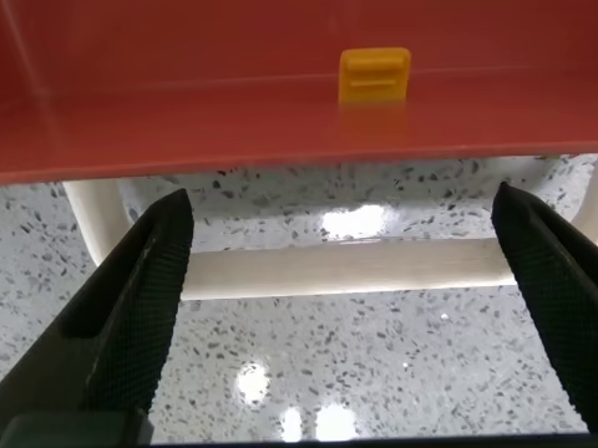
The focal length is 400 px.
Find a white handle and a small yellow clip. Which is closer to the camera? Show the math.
White handle: at (374, 266), depth ~ 11.8 cm
Small yellow clip: at (374, 67), depth ~ 9.4 cm
Compare the depths: 9.4 < 11.8
Closer: small yellow clip
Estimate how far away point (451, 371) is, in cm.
18.4
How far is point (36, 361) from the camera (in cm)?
6.6
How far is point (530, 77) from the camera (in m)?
0.11
